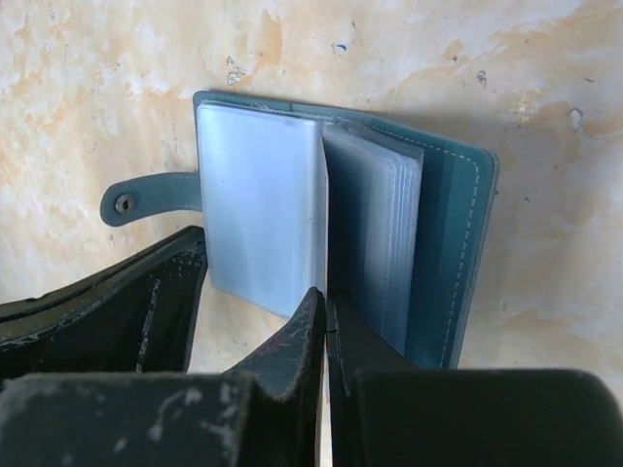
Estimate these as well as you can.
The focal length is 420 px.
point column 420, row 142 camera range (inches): 5.0
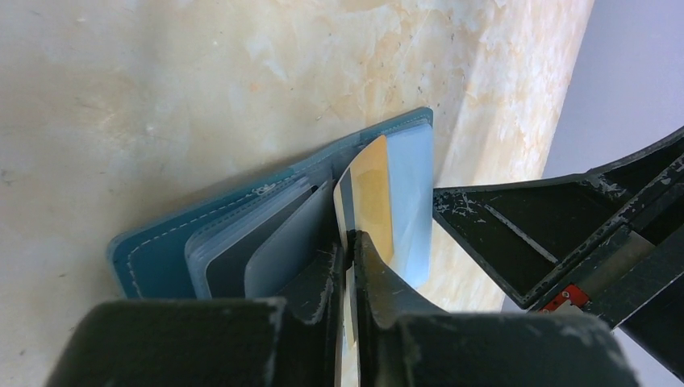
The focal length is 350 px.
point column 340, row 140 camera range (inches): 5.6
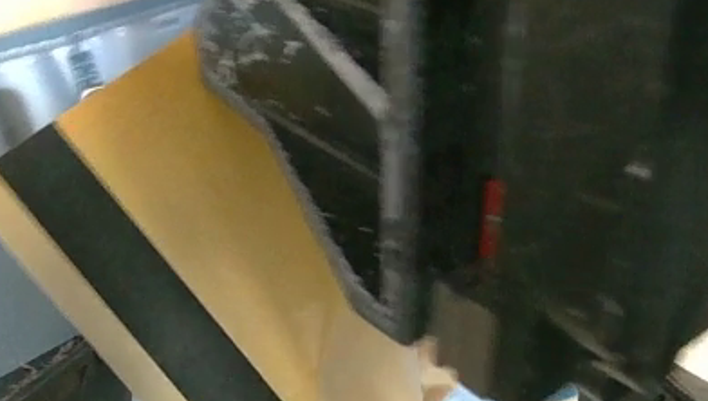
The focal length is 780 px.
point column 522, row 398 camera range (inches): 2.3
